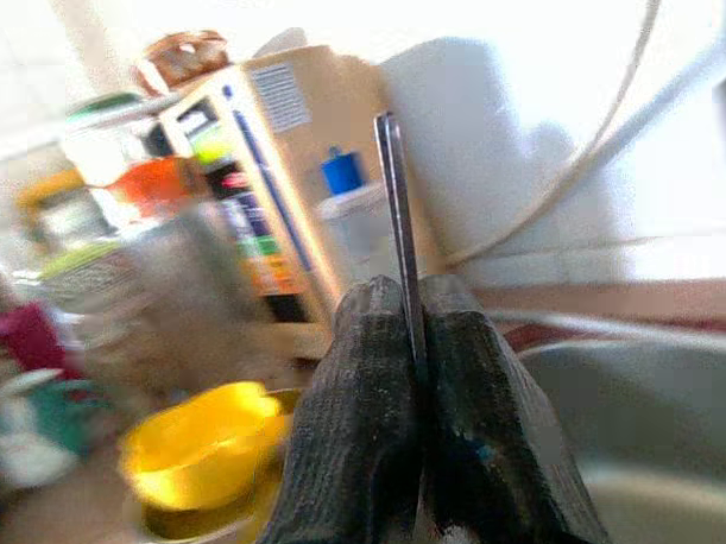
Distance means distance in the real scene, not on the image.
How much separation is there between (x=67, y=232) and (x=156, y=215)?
0.464 meters

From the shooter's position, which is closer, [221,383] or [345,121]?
[345,121]

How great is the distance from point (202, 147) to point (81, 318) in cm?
20.7

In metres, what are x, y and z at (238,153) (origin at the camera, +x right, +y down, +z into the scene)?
(-0.107, -0.101, 0.406)

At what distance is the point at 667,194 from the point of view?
37.5cm

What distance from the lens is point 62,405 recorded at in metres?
0.505

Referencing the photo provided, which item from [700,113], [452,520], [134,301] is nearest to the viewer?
[452,520]

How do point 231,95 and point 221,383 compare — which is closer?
point 231,95

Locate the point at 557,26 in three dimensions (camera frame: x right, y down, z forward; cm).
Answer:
(15.5, -19.6, 37.3)

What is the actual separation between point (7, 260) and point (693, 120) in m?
0.963

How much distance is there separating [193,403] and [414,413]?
1.303 feet

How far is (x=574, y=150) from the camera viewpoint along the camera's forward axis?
1.322 ft

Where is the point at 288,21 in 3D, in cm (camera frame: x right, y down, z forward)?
(-8.8, -29.3, 55.2)

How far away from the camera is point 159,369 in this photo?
470 millimetres

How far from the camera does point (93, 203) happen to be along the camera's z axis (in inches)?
30.55

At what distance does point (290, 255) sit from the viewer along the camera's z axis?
0.420 metres

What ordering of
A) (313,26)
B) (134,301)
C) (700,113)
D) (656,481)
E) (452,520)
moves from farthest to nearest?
(313,26), (134,301), (656,481), (700,113), (452,520)

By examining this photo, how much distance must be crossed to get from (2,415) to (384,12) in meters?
0.546

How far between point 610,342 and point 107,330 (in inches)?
17.70

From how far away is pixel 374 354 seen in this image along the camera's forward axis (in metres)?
0.067

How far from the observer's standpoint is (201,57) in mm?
535

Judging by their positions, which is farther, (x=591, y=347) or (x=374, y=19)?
(x=374, y=19)

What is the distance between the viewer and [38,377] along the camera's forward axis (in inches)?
19.79
